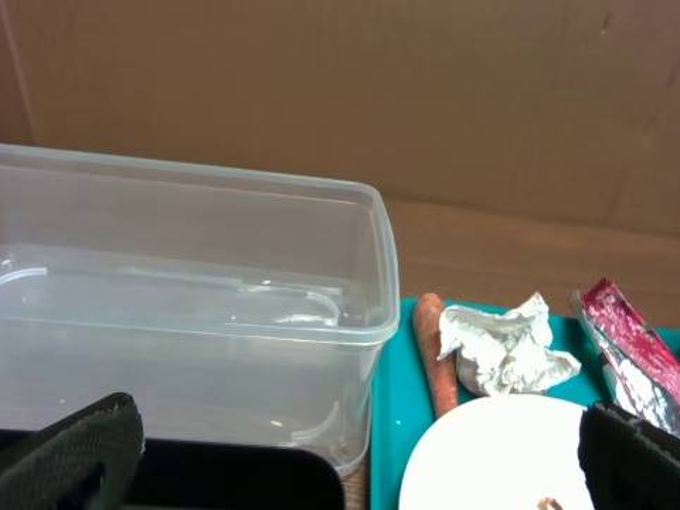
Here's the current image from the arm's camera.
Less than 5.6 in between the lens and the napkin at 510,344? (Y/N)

N.

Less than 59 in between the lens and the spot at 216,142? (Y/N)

Y.

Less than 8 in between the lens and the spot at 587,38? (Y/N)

N.

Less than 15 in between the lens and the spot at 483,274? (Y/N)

N.

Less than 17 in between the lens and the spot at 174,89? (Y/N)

N.

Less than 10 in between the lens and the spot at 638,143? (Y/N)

N.

